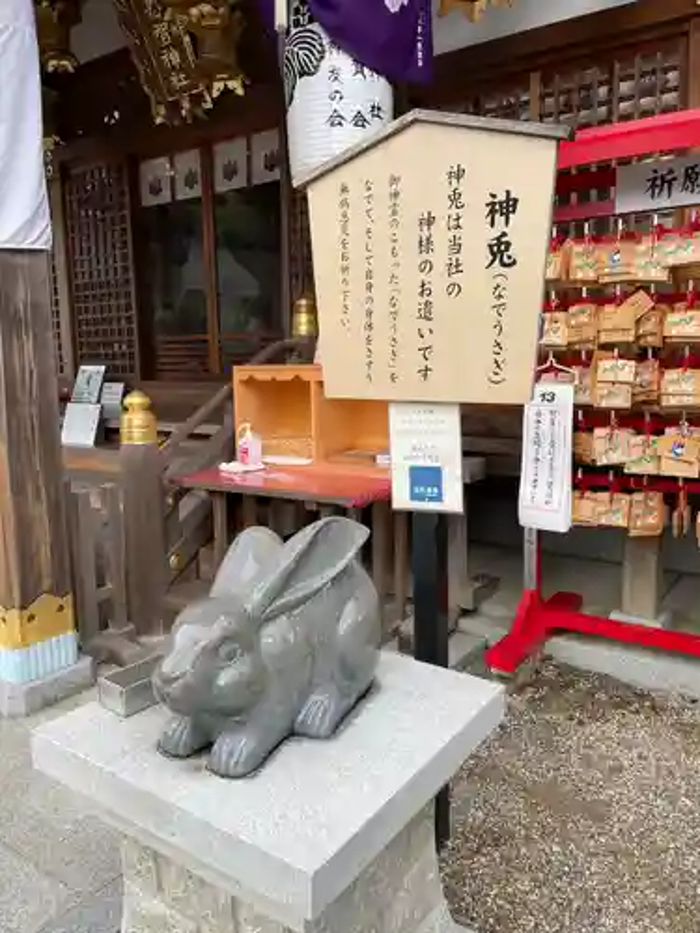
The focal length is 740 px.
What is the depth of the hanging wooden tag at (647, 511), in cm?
367.2
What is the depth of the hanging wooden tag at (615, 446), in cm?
362.5
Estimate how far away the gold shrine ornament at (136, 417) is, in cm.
390.6
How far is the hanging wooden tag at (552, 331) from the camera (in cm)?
355.1
